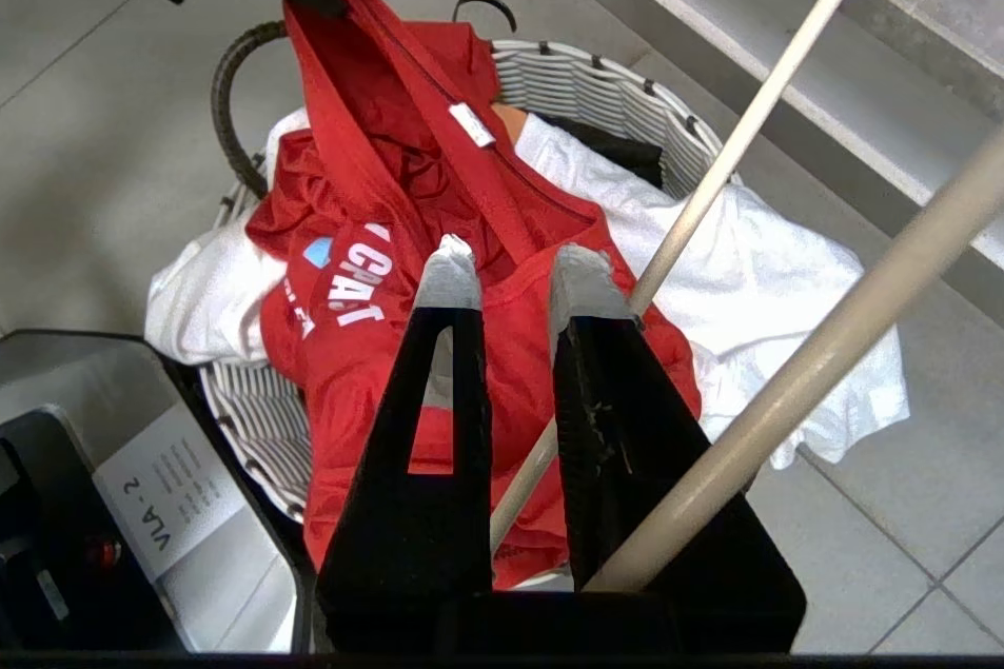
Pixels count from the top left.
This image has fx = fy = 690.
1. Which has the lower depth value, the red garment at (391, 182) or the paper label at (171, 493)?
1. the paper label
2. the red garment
2
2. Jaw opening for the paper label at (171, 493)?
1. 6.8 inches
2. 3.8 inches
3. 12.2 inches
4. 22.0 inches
2
